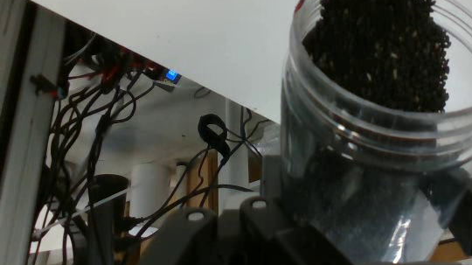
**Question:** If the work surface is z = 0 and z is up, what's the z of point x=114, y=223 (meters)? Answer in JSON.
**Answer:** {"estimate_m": 0.055}

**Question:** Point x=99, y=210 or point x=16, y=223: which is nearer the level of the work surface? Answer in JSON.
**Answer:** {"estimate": "point x=99, y=210"}

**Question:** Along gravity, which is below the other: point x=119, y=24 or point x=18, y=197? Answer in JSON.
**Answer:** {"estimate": "point x=119, y=24"}

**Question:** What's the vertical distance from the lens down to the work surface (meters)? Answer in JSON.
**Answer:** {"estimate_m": 0.250}

